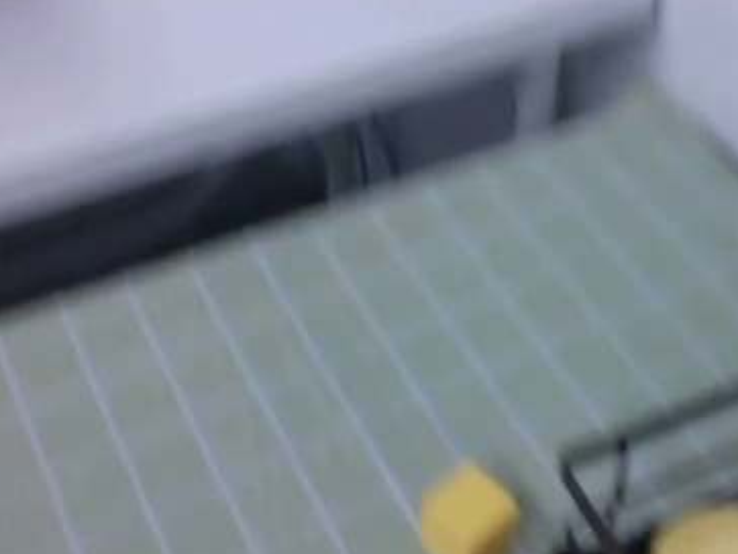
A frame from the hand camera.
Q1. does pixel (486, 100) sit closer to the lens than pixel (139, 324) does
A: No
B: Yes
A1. A

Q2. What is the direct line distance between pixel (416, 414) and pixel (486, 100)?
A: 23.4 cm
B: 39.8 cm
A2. B

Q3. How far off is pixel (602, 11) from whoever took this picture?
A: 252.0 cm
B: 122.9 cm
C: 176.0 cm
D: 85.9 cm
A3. D

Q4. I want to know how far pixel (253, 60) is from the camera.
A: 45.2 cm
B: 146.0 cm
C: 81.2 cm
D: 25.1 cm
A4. C

